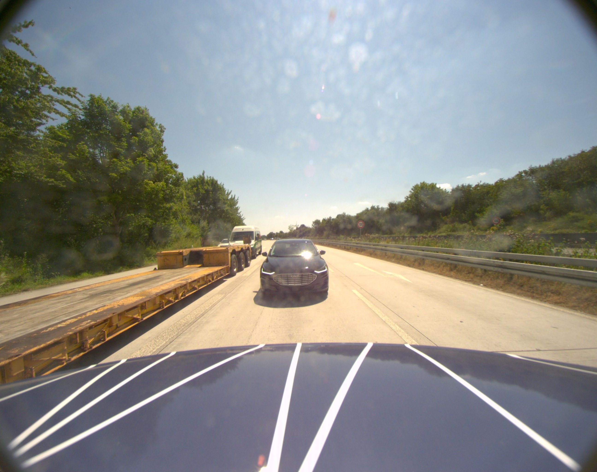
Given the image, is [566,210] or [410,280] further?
[566,210]

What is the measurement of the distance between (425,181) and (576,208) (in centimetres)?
2190

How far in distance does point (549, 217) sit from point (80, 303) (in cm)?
3058

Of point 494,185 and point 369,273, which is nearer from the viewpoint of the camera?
point 369,273

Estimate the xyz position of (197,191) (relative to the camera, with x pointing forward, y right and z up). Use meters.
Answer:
(34.69, -16.86, 7.77)

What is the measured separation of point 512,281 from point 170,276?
1035 cm

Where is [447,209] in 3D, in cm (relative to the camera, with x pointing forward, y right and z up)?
(3465, 2437, 480)

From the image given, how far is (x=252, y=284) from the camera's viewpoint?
7.59 m

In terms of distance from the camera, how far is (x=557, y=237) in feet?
53.1

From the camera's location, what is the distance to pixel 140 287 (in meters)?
5.34

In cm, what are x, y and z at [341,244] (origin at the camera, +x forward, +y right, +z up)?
(2419, 489, -74)

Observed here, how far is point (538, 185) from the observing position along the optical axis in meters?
21.3

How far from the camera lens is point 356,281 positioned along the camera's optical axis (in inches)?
298

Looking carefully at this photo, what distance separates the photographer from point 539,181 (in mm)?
19487

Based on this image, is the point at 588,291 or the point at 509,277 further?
the point at 509,277

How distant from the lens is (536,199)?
20713 millimetres

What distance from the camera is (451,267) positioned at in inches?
318

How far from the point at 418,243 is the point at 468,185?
79.1ft

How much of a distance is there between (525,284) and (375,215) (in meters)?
49.4

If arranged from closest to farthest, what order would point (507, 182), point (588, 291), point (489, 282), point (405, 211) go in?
point (588, 291)
point (489, 282)
point (507, 182)
point (405, 211)

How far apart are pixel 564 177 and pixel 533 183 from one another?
2353 mm

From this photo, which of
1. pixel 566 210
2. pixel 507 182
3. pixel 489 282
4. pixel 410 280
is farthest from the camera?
pixel 507 182

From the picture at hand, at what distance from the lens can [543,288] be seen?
527 centimetres
